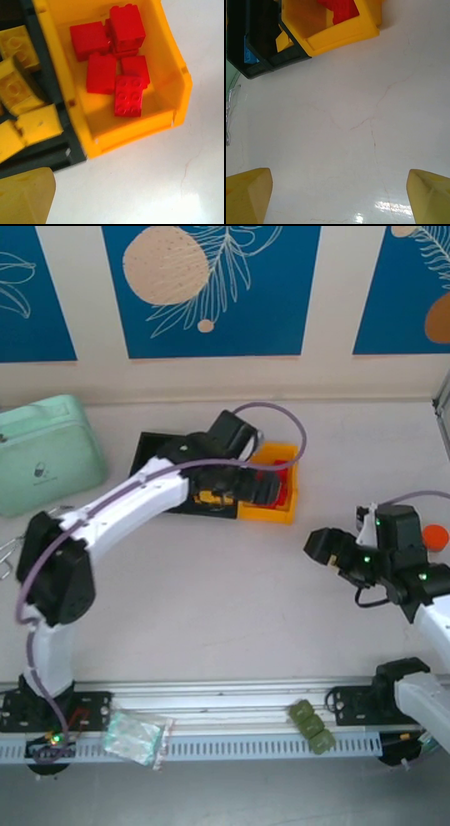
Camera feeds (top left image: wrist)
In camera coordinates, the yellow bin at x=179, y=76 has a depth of 7.9 inches.
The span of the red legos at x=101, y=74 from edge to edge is 1.3 inches.
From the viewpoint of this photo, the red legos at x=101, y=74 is 8.8 inches away.
